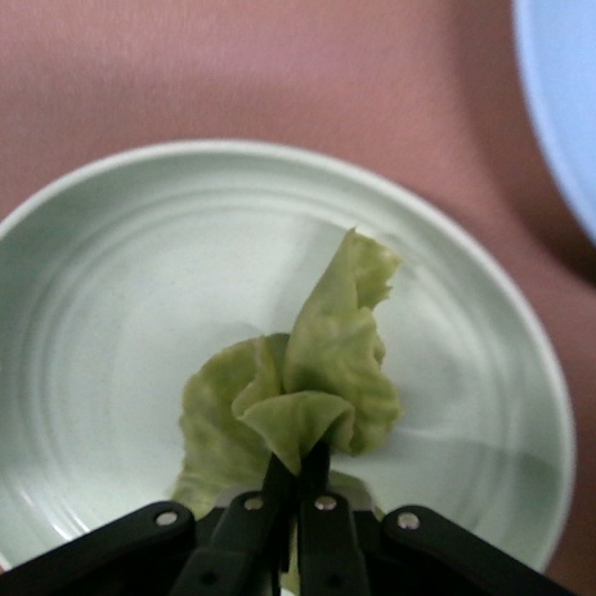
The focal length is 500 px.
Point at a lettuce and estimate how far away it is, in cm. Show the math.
Position in the image: (276, 393)
Edge pixels: (250, 339), (355, 454)
Span in the image = √((355 − 250)² + (454 − 339)²) = 156 px
Real span ≈ 4.7 cm
Distance = focal length × real span / span in the image = 500 × 4.7 / 156 = 15.1 cm
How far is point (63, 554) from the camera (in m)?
0.102
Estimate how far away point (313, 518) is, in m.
0.112
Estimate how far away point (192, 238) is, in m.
0.144
